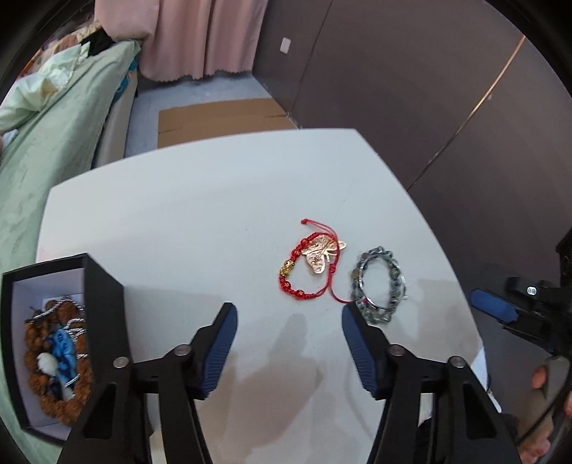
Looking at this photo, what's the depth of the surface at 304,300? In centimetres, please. 16.5
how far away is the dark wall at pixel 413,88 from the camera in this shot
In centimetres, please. 46.8
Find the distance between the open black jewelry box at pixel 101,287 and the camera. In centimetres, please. 9.8
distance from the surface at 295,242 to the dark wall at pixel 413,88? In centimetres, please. 62.9
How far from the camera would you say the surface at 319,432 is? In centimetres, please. 11.0
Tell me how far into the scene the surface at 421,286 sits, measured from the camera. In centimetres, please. 19.4
